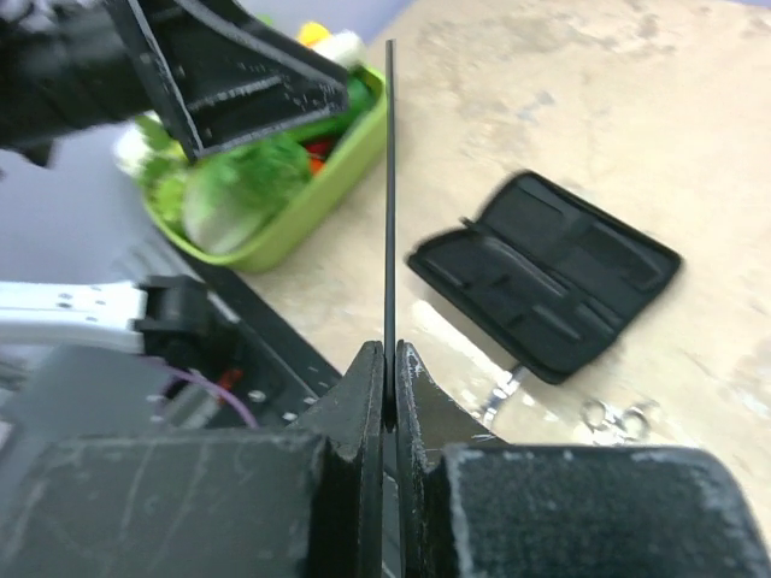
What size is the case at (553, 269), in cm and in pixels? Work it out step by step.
Actual size ≈ 21.3 cm
Opposite edges: (483, 209), (623, 329)
Apparent size = √((623 − 483)² + (329 − 209)²) = 184 px
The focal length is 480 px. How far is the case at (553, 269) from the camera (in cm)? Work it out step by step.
Depth = focal length × actual size / apparent size = 480 × 21.3 / 184 = 55.6 cm
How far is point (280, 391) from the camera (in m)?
0.560
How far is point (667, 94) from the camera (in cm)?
58.3
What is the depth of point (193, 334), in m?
0.489
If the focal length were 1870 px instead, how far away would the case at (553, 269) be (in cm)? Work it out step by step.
Depth = focal length × actual size / apparent size = 1870 × 21.3 / 184 = 216.5 cm
